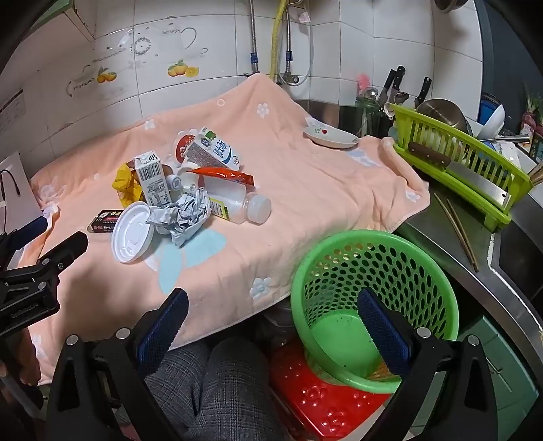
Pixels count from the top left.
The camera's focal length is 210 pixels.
For the white plastic lid at x=132, y=232 and the peach towel at x=305, y=190, whose distance to the camera is larger? Use a full sentence.
Between the white plastic lid at x=132, y=232 and the peach towel at x=305, y=190, the object deeper in the scene is the peach towel.
The small plate at x=331, y=136 is it farther from camera than the black box at x=104, y=221? (yes/no)
yes
camera to point x=243, y=105 distance pls
Use a full sentence.
From the lens, point x=243, y=105 is about 56.6 cm away.
How far away does the red stool at x=322, y=400 sit from the point where this was shot? Use a full sentence.
Looking through the camera, the red stool at x=322, y=400 is about 32.3 cm away.
The yellow wrapper at x=127, y=185 is how far from the camera? Use a full sentence.
The yellow wrapper at x=127, y=185 is at a depth of 31.6 cm.
Camera-to-point x=265, y=155 range? Use a full sentence.
The image puts point x=265, y=155 at a depth of 50.3 cm.
